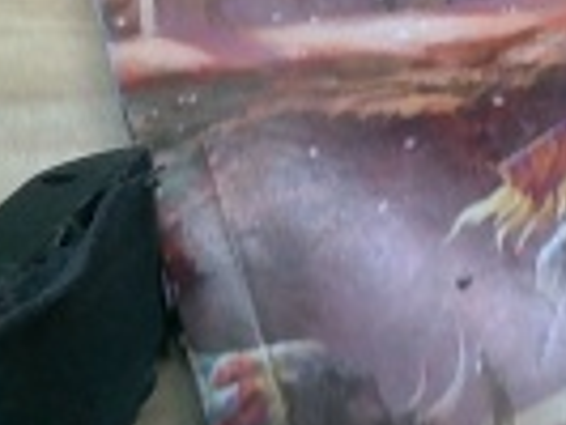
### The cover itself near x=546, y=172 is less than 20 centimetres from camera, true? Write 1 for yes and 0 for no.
1

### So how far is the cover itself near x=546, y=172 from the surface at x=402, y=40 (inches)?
Approximately 1.0 inches.

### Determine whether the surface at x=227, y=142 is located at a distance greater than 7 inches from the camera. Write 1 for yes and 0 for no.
0

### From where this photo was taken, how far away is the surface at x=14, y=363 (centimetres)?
Approximately 7.3 centimetres.

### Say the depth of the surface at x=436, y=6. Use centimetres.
Approximately 11.4 centimetres.

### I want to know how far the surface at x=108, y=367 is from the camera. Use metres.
Approximately 0.087 metres.

